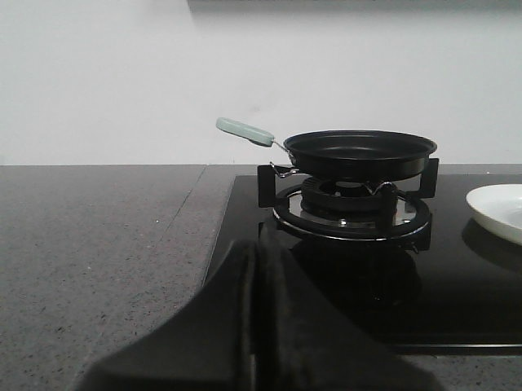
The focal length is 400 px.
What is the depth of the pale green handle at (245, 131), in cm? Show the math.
Physical size ≈ 6.4 cm
Endpoints: (216, 121), (275, 143)
Size in the image = √((275 − 216)² + (143 − 121)²) = 63 px
Depth = focal length × physical size ÷ size in the image = 400 × 6.4 ÷ 63 = 40.6 cm
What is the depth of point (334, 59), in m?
0.685
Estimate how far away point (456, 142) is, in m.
0.727
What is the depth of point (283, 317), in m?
0.077
